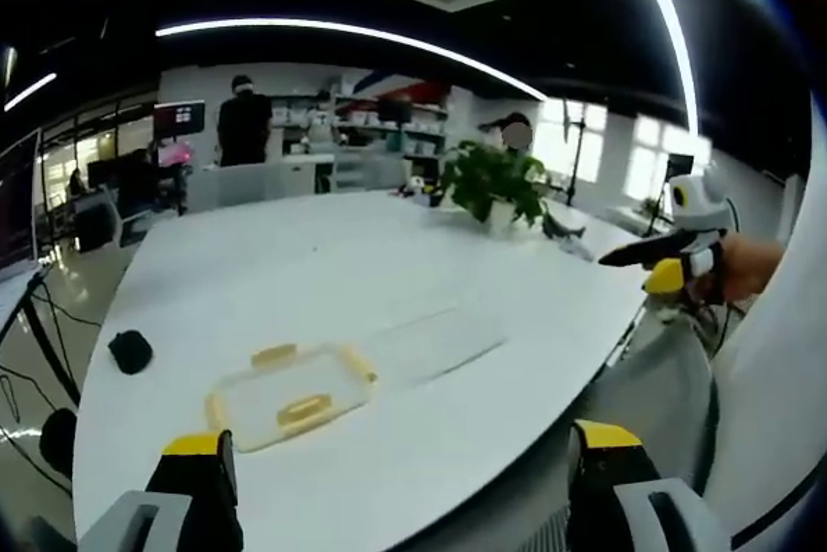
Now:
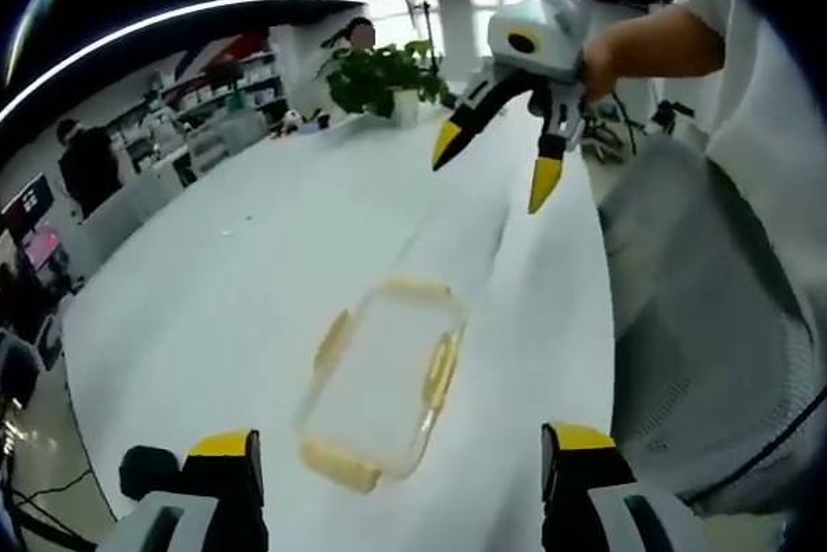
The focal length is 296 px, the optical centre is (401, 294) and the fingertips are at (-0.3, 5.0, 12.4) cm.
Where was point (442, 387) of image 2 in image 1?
[299, 424]
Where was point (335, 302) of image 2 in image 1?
[305, 338]
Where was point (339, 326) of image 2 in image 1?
[284, 351]
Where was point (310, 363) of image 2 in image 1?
[250, 358]
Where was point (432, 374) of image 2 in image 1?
[292, 410]
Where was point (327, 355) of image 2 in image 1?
[266, 362]
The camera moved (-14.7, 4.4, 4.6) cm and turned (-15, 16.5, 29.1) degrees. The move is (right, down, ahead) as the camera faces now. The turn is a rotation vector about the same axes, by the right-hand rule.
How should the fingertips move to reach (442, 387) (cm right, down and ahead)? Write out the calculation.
Match in image 1: (299, 424)
Lens distortion: significant, but it mostly cancels in the depth
Corrected for the turn = (299, 424) rotated by (15, -16.5, -29.1) degrees = (273, 405)
Parallax in x = 273 − 442 = -169 px
Pixels from centre = 273 − 401 = -128 px
Depth = (focal length × move right − pixels from centre × move ahead) ÷ parallax = (296 × (-14.7) − (-128) × 4.6) ÷ (-169) = (-4351.2 − (-588.8)) ÷ (-169) = -3762.4 ÷ (-169) = 22.3 cm
Right of the camera ≈ 3.2 cm
Down from the camera ≈ 7.3 cm
From the fingertips = (right, down, depth) − fingertips = (3.2, 7.3, 22.3) − (-0.3, 5.0, 12.4) = (3.5, 2.3, 9.9) cm
Is that point where the fingertips would close? no
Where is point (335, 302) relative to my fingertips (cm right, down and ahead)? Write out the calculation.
Match in image 1: (305, 338)
Lens distortion: small
Corrected for the turn = (305, 338) rotated by (15, -16.5, -29.1) degrees = (225, 332)
Parallax in x = 225 − 335 = -110 px
Pixels from centre = 225 − 401 = -176 px
Depth = (focal length × move right − pixels from centre × move ahead) ÷ parallax = (296 × (-14.7) − (-176) × 4.6) ÷ (-110) = (-4351.2 − (-809.6)) ÷ (-110) = -3541.6 ÷ (-110) = 32.2 cm
Right of the camera = (x − centre x) × depth ÷ focal length = (335 − 401) × 32.2 ÷ 296 = -7.2 cm
Down from the camera = (y − centre y) × depth ÷ focal length = (302 − 294) × 32.2 ÷ 296 = 0.9 cm
From the fingertips = (right, down, depth) − fingertips = (-7.2, 0.9, 32.2) − (-0.3, 5.0, 12.4) = (-6.9, -4.1, 19.8) cm
Is that point where the fingertips would close? no
